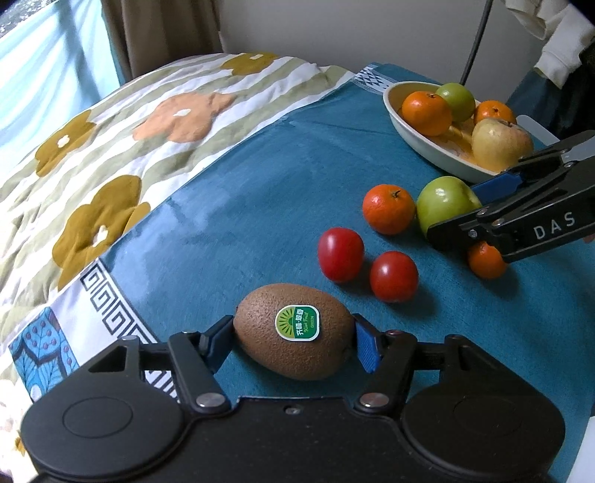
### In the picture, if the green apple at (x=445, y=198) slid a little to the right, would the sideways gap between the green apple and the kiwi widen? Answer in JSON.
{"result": "yes"}

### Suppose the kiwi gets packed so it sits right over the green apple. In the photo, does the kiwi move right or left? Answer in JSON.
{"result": "right"}

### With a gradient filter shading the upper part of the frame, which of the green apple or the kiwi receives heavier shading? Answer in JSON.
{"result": "the green apple"}

